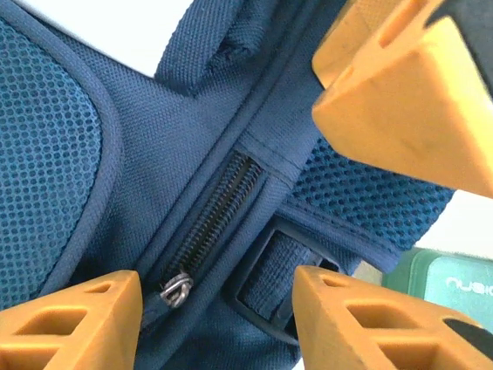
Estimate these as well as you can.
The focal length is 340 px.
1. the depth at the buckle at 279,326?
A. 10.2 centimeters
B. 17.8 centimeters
A.
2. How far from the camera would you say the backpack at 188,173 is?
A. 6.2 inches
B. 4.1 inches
B.
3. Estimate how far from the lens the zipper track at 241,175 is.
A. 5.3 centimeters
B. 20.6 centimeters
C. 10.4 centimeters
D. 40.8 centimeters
C.
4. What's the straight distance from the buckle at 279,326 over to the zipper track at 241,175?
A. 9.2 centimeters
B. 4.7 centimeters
B.
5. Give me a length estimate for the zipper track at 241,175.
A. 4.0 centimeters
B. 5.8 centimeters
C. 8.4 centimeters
A.
